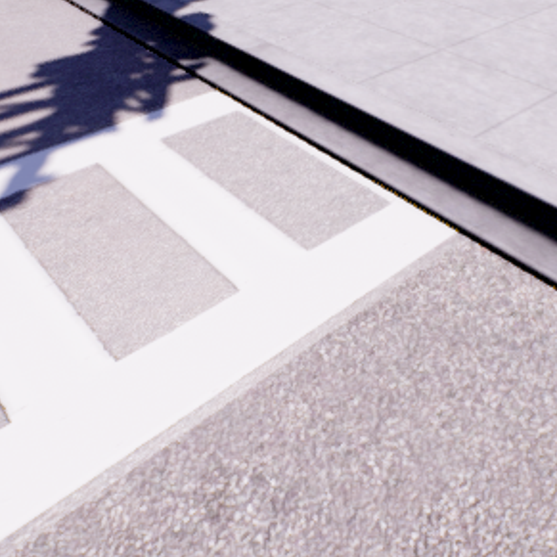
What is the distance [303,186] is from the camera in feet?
15.1

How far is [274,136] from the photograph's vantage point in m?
5.14

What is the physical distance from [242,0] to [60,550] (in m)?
6.15

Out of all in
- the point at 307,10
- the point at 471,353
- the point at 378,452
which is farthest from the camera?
the point at 307,10

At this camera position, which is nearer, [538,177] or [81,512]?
[81,512]

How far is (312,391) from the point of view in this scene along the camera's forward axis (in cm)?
329

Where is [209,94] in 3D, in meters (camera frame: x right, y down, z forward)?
(-0.67, -1.80, 5.71)

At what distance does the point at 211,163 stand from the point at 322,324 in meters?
1.87

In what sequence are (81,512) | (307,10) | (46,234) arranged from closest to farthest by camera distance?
(81,512), (46,234), (307,10)

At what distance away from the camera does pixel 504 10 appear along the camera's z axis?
267 inches

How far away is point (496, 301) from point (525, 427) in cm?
86

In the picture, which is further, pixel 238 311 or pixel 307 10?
pixel 307 10

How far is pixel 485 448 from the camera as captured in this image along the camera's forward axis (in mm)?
3068

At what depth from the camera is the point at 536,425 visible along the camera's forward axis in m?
3.16

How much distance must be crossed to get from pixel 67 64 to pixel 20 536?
491 centimetres

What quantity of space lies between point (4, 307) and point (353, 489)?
7.32 ft

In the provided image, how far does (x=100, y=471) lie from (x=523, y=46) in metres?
5.54

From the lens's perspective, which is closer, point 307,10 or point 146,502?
point 146,502

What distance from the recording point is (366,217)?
434 centimetres

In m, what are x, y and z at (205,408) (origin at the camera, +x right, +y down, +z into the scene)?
(-0.36, 0.62, 3.21)

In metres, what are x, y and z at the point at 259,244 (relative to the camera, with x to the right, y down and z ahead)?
(-0.13, -0.26, 4.12)

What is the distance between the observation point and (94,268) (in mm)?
3940

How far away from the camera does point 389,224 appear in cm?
428
